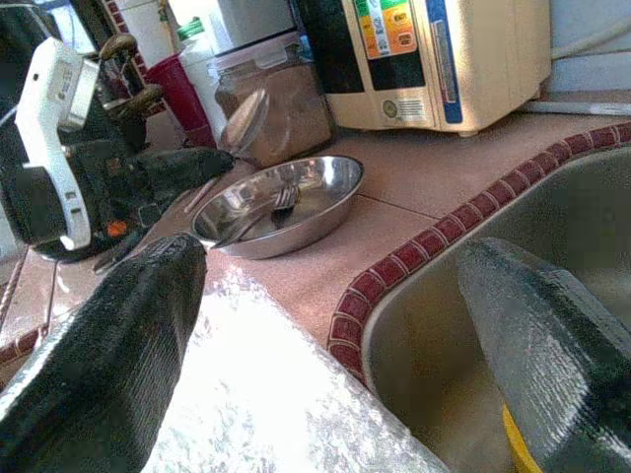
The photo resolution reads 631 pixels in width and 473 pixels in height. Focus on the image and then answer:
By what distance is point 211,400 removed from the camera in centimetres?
17.5

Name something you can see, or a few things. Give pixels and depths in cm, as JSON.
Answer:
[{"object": "fork", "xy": [282, 197], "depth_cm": 39.4}]

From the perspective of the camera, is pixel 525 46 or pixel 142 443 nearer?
pixel 142 443

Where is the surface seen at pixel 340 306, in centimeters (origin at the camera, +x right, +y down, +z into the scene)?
(1.8, 4.7, 24.7)

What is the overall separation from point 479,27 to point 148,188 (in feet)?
0.965

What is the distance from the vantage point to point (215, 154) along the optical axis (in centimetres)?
31.5

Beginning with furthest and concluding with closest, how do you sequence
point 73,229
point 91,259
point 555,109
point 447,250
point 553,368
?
point 91,259, point 555,109, point 447,250, point 73,229, point 553,368

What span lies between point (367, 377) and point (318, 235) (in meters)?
0.128

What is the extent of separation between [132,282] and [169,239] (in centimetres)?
2.3

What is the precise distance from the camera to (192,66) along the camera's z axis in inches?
22.81

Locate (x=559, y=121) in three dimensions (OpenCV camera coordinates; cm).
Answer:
(23.1, -10.3, 36.5)

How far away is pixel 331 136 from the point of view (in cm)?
52.5

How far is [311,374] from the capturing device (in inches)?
5.92

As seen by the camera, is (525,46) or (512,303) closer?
(512,303)

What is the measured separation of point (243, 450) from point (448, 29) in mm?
339

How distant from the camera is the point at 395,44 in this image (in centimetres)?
37.5

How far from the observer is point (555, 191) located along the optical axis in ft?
1.065

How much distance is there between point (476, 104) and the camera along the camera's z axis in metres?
0.348
